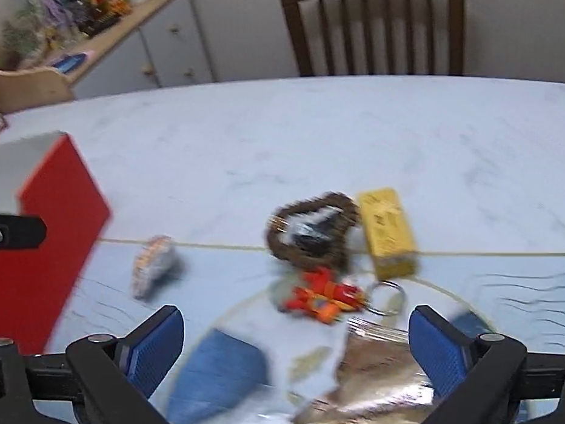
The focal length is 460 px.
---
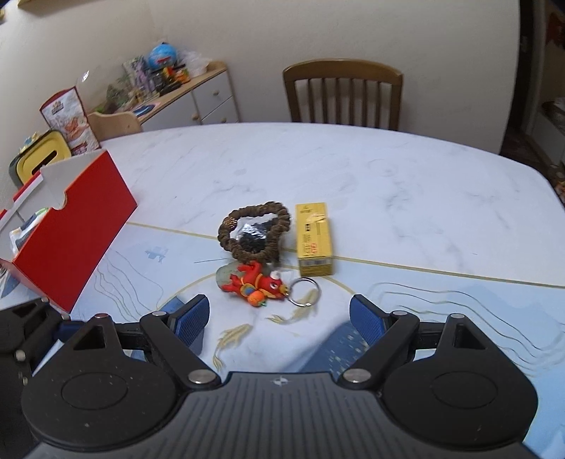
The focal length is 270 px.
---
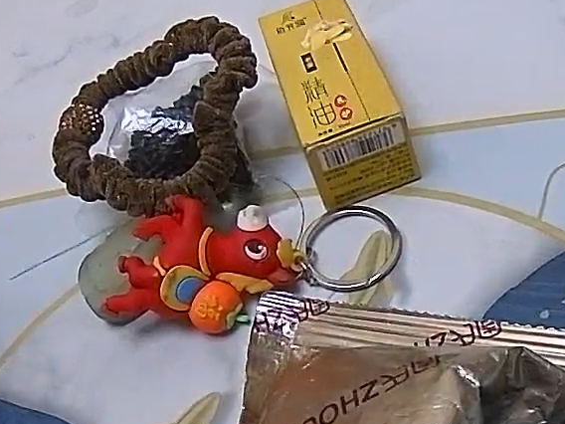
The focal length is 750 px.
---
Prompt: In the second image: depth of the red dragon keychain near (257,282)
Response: 22.7 centimetres.

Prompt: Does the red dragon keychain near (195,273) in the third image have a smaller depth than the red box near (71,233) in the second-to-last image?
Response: Yep.

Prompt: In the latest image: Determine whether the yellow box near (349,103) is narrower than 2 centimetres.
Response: Nope.

